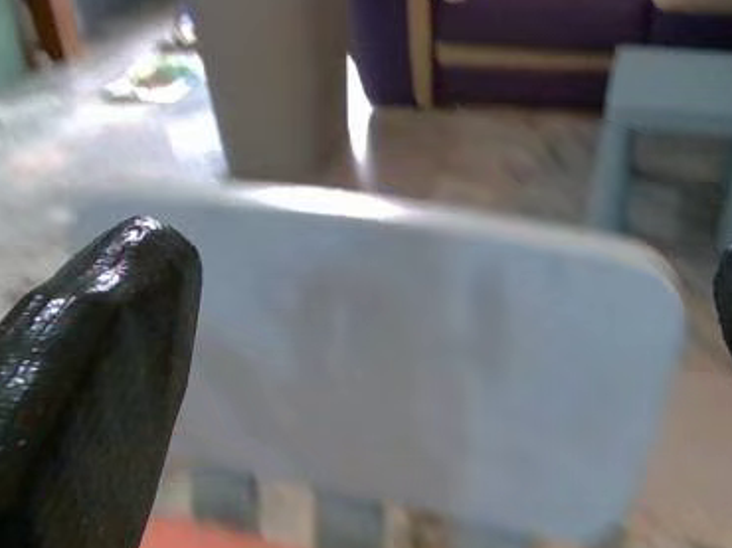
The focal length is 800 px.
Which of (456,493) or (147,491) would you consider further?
(456,493)

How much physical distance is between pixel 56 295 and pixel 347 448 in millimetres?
432

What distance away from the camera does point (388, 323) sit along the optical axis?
45.5cm

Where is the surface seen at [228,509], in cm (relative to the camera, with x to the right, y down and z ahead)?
(-8.9, 15.3, 54.9)

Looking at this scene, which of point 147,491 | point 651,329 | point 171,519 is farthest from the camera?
point 171,519

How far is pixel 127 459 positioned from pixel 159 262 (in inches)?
0.86

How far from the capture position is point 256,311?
0.480 m

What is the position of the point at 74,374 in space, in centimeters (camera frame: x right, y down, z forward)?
(-2.4, 0.8, 6.9)

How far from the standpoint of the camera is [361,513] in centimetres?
51.6

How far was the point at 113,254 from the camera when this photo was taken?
0.088 m

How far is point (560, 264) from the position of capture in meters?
0.411

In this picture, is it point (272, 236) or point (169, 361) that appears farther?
point (272, 236)

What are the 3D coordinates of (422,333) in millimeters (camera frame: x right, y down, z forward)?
(31, 32, 451)

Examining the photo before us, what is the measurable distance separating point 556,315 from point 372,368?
11.2cm

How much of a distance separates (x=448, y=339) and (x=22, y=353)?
0.385 metres

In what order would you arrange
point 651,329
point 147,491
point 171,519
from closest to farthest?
point 147,491, point 651,329, point 171,519

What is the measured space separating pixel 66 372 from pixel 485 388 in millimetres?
397

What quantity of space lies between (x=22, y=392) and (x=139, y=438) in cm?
1.9

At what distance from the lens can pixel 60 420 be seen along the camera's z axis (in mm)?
66

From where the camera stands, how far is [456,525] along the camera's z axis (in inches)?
19.50

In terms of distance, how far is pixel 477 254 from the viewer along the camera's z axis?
0.424 metres

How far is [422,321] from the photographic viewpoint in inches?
17.64

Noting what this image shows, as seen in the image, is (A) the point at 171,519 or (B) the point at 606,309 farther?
(A) the point at 171,519
